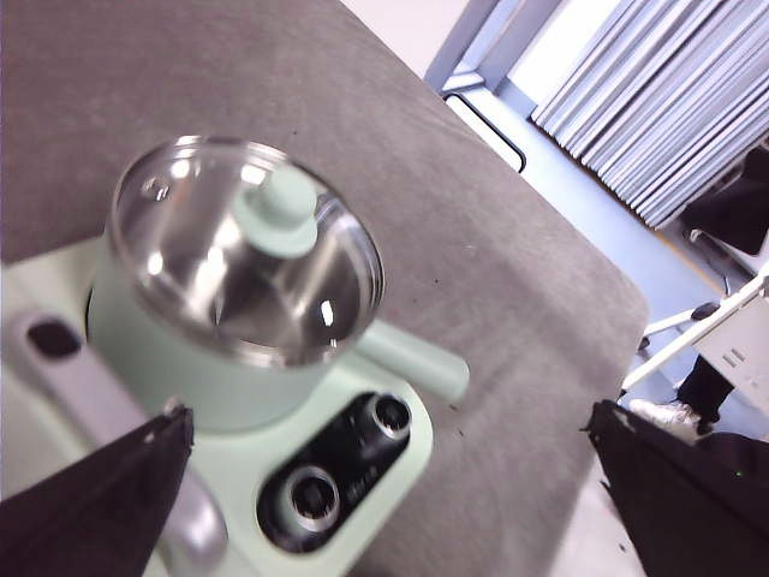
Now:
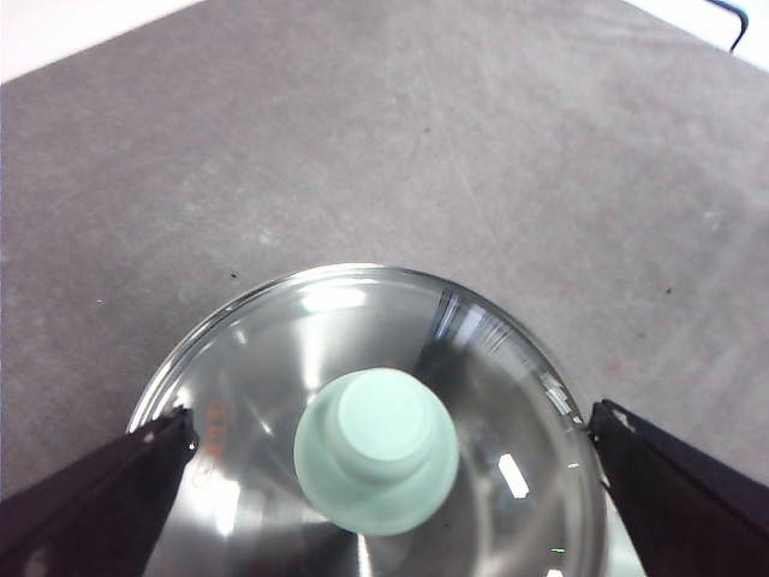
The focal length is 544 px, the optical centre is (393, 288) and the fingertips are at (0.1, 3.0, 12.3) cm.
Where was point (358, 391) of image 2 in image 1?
[282, 174]
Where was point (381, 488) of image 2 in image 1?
[280, 227]
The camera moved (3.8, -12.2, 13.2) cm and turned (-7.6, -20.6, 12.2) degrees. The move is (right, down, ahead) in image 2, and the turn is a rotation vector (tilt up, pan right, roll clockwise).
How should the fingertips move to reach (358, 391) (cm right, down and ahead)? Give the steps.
Same point in image 1: (282, 174)
Lens distortion: small
Corrected for the turn = (282, 174) rotated by (7.6, 20.6, -12.2) degrees = (448, 104)
Parallax in y = 104 - 391 = -287 px
Pixels from centre = 104 - 288 = -184 px
Depth = (focal length · move down - pixels from centre · move ahead) / parallax = (544 · (-12.2) - (-184) · 13.2) / (-287) = (-6636.8 - (-2428.8)) / (-287) = -4208 / (-287) = 14.7 cm
Right of the camera = (x - centre x) · depth / focal length = (358 - 393) · 14.7 / 544 = -0.9 cm
Down from the camera = (y - centre y) · depth / focal length = (391 - 288) · 14.7 / 544 = 2.8 cm
From the fingertips = (right, down, depth) - fingertips = (-0.9, 2.8, 14.7) - (0.1, 3.0, 12.3) = (-1.0, -0.2, 2.4) cm
Would the fingertips close on that exact spot? no
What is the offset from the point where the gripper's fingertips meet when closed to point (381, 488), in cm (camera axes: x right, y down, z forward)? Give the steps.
Same point in image 1: (280, 227)
Lens distortion: small
Corrected for the turn = (280, 227) rotated by (7.6, 20.6, -12.2) degrees = (458, 158)
Parallax in y = 158 - 488 = -330 px
Pixels from centre = 158 - 288 = -130 px
Depth = (focal length · move down - pixels from centre · move ahead) / parallax = (544 · (-12.2) - (-130) · 13.2) / (-330) = (-6636.8 - (-1716)) / (-330) = -4920.8 / (-330) = 14.9 cm
Right of the camera = (x - centre x) · depth / focal length = (381 - 393) · 14.9 / 544 = -0.3 cm
Down from the camera = (y - centre y) · depth / focal length = (488 - 288) · 14.9 / 544 = 5.5 cm
From the fingertips = (right, down, depth) - fingertips = (-0.3, 5.5, 14.9) - (0.1, 3.0, 12.3) = (-0.4, 2.5, 2.6) cm
Would the fingertips close on that exact spot? no
